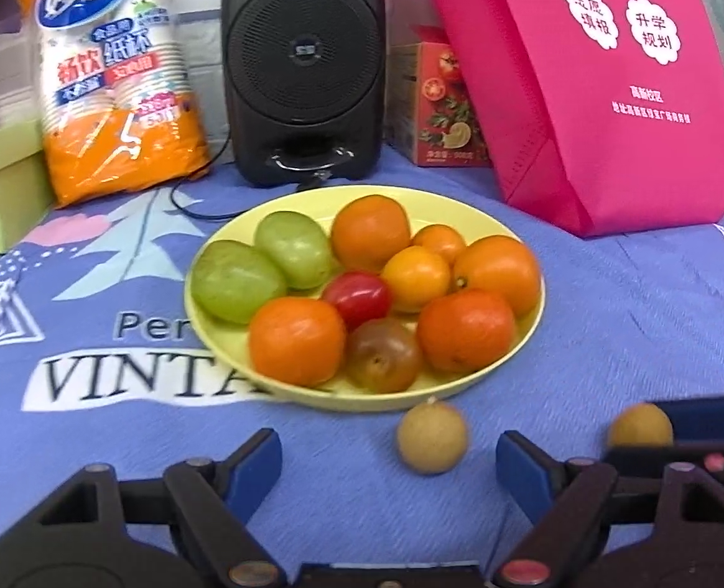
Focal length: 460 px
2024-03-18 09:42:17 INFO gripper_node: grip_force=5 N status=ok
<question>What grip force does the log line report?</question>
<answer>5 N</answer>
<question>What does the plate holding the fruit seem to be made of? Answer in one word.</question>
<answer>Plastic</answer>
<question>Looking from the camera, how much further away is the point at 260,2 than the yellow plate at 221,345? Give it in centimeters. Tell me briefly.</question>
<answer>10.3 cm, approximately.</answer>
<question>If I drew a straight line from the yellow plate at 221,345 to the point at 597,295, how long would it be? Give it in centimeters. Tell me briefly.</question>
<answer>Approximately 21.9 cm.</answer>
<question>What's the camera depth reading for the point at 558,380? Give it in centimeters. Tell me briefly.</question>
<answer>20.5 cm or so.</answer>
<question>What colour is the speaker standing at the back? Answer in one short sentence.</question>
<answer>The speaker is black.</answer>
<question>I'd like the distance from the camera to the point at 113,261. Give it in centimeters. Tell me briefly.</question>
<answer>Maybe 29.3 cm.</answer>
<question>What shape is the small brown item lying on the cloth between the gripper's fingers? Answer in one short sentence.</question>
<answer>It is round, like a small ball.</answer>
